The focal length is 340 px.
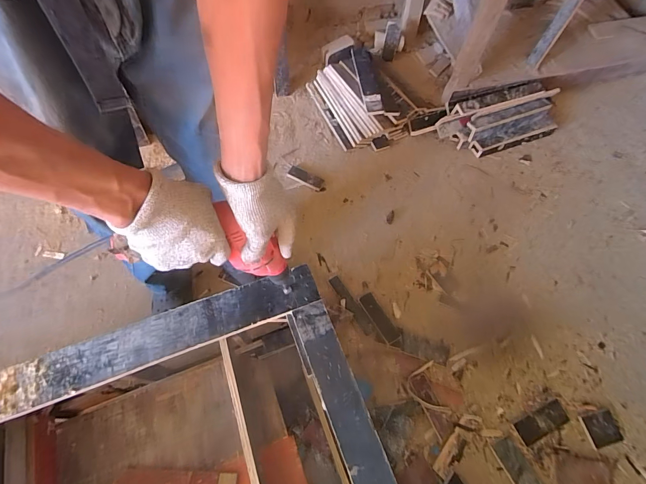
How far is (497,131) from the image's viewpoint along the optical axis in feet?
4.43

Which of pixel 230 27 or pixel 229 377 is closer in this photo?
pixel 230 27

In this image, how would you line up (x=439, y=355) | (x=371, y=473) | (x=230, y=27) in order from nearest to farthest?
(x=230, y=27) < (x=371, y=473) < (x=439, y=355)

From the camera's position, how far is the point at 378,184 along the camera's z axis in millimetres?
1292

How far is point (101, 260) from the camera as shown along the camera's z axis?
3.528 ft

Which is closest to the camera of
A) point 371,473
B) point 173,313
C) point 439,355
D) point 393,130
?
point 371,473

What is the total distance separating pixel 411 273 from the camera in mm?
1133

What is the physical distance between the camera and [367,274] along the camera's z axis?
1120 millimetres

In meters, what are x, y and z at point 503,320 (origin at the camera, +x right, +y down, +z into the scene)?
(0.561, 0.245, 1.061)

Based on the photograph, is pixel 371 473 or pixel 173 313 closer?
pixel 371 473

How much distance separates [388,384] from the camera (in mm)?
964

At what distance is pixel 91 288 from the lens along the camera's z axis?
1.04m

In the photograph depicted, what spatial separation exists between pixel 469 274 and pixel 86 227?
129.0 cm

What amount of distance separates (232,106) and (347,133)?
1.08 m

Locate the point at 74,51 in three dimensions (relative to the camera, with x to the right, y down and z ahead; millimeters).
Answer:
(-239, -183, 328)

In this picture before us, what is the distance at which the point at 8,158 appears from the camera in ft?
0.79

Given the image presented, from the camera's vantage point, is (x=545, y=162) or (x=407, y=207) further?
(x=545, y=162)

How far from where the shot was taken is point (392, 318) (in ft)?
3.45

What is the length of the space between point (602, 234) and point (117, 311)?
5.496 ft

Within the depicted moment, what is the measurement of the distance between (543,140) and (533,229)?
504 mm

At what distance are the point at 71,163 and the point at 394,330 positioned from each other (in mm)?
922

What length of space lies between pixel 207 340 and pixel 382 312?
596 millimetres

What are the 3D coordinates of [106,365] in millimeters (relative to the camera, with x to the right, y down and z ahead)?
(-365, 208, 574)
